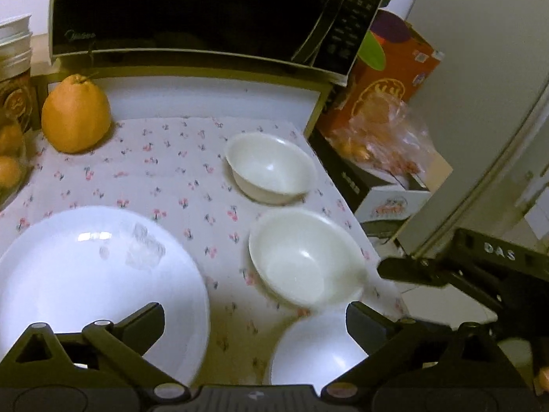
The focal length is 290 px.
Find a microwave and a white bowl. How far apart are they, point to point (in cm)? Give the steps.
Microwave: at (306, 18), depth ≈ 29.7 cm
White bowl: at (271, 169), depth ≈ 37.1 cm
Difference across the image ≈ 20.1 cm
Depth difference = 37.1 - 29.7 = 7.4 cm
Straight-line distance = √(difference across the image² + depth difference²) = √(20.1² + 7.4²) = 21.4 cm
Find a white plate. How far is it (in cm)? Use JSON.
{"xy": [85, 265], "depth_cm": 20.6}
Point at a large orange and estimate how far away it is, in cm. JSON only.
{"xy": [76, 110], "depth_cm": 26.1}
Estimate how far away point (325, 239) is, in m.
0.293
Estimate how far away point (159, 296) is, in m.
0.212
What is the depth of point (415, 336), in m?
0.080
